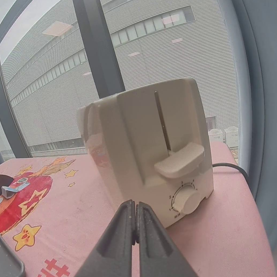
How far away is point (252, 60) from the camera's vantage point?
0.300 meters

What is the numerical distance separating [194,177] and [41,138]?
1.443m

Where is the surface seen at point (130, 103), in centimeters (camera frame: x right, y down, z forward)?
(-0.6, -2.7, 10.4)

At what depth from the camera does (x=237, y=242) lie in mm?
105

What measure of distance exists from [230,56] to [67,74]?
93.1cm

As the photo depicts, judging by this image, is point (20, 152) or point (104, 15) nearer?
point (104, 15)

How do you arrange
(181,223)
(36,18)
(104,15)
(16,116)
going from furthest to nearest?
1. (16,116)
2. (36,18)
3. (104,15)
4. (181,223)

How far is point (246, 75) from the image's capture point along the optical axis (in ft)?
1.067

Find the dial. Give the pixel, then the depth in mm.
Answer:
[185,199], 129 mm

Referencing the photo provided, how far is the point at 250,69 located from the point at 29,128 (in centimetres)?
170.0

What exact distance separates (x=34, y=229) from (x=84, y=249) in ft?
0.381

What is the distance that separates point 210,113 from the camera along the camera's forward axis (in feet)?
1.962

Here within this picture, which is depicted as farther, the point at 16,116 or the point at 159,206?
the point at 16,116

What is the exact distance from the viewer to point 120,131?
10.3 centimetres

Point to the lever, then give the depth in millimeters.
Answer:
(181, 160), 118 millimeters

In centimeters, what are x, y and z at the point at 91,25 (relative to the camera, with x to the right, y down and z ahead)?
(-21.6, -52.0, 51.1)

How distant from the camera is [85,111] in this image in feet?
0.398

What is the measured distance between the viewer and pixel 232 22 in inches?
10.77

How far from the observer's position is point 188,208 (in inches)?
5.21
